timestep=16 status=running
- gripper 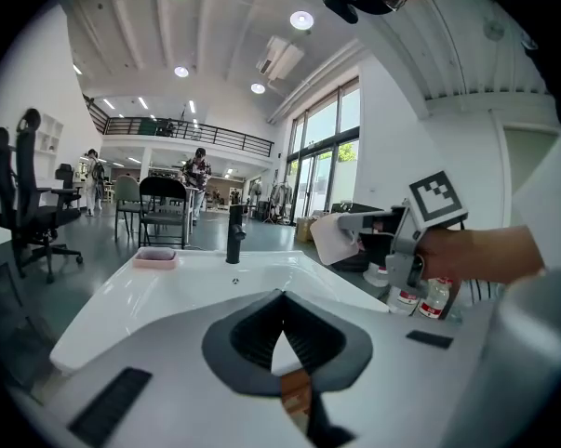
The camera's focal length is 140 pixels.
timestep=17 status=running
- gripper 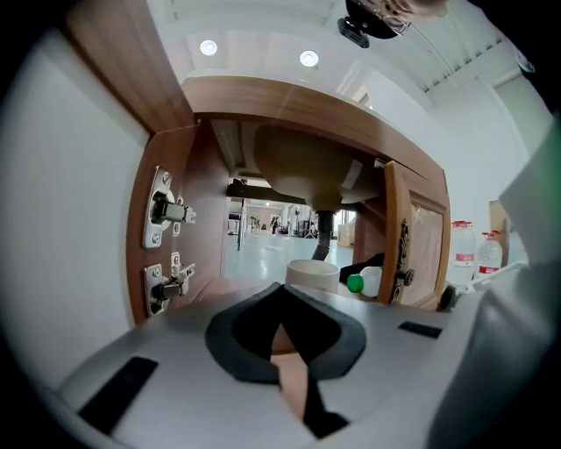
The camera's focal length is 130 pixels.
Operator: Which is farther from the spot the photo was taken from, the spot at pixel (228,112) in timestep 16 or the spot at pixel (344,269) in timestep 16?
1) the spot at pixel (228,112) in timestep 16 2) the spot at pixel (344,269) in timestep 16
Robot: 1
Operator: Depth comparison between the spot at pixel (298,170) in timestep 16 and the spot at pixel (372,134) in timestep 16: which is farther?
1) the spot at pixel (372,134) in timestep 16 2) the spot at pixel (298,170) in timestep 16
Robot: 2
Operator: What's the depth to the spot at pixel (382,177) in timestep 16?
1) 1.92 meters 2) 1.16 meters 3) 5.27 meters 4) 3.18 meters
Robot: 1
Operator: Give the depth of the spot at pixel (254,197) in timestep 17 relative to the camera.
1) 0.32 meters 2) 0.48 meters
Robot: 2
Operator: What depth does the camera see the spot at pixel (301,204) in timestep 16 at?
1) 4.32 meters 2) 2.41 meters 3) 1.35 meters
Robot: 1
